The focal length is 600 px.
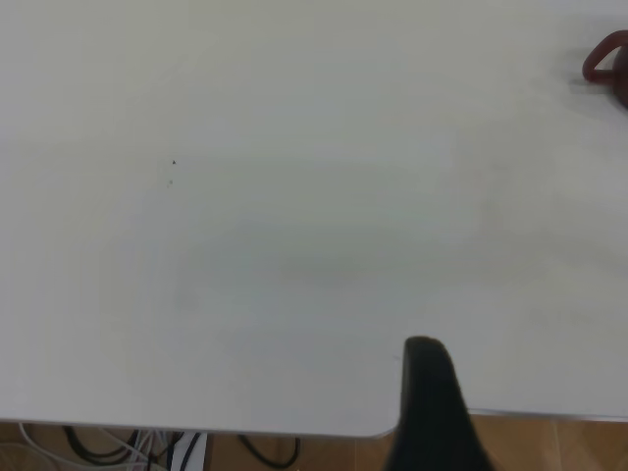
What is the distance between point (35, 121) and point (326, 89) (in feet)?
0.886

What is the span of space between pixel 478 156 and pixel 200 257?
0.861ft

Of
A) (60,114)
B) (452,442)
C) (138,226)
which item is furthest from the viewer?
(60,114)

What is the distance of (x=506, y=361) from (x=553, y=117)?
0.241 meters

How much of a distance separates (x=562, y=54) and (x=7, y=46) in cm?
54.4

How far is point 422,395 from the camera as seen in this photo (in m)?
0.101

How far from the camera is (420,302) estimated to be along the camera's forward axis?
1.596 ft

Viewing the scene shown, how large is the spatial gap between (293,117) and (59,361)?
0.290 meters

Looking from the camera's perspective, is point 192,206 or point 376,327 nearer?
point 376,327

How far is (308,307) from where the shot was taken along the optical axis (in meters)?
0.485

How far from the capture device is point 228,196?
52.6 cm

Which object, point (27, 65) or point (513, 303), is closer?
point (513, 303)

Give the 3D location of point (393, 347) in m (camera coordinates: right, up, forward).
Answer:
(0.057, -0.083, 0.471)

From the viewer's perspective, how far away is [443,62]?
589 millimetres

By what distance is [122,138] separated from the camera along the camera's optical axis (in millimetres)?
551

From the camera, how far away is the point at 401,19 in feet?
2.009

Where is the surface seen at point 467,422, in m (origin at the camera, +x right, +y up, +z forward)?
(0.022, -0.027, 0.092)

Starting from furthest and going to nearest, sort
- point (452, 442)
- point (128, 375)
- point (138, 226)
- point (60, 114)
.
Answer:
point (60, 114), point (138, 226), point (128, 375), point (452, 442)

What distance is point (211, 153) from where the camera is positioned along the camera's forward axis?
1.788 feet

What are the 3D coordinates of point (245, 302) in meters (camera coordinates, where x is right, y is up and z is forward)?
(-0.061, -0.049, 0.486)

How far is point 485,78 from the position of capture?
1.907ft

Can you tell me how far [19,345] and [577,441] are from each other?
1.169m
